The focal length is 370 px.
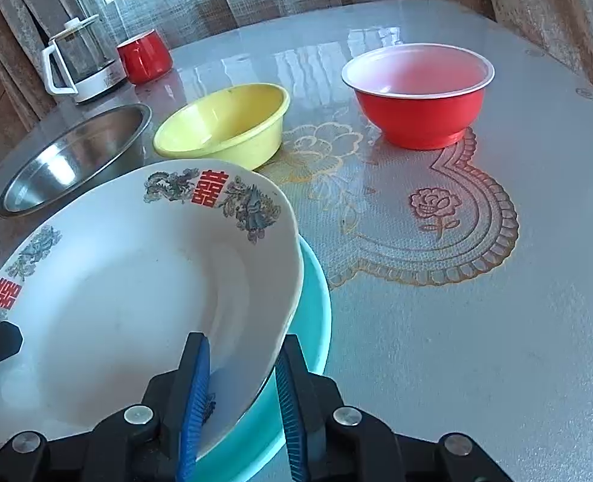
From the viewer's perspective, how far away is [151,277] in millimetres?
189

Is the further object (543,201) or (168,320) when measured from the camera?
(543,201)

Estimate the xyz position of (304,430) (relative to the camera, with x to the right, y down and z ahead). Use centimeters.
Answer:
(0.3, 4.1, 7.4)

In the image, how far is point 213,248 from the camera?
0.181 meters

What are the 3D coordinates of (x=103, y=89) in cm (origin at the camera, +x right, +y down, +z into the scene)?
(-37.4, -30.6, 62.2)

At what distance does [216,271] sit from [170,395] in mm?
95

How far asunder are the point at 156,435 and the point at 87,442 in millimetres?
17

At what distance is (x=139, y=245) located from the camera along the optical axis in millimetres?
206

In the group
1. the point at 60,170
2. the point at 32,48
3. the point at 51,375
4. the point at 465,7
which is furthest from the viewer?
the point at 32,48

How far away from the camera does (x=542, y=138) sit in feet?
0.784

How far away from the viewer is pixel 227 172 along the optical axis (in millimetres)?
191

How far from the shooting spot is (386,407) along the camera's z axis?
139 millimetres

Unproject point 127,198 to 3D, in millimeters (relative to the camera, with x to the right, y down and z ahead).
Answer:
(-104, -27, 213)

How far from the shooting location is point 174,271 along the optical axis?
7.34 inches

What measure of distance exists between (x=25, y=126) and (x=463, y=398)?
160.4cm

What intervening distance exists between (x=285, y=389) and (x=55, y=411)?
0.415ft

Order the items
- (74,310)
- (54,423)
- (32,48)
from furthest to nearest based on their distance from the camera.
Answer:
(32,48) > (74,310) > (54,423)

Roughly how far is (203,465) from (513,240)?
0.625 feet

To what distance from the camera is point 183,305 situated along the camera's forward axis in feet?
0.557

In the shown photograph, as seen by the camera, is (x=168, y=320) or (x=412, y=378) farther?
(x=168, y=320)

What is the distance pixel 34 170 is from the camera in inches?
12.55

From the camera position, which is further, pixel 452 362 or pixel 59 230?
pixel 59 230

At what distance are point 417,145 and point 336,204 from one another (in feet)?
0.261
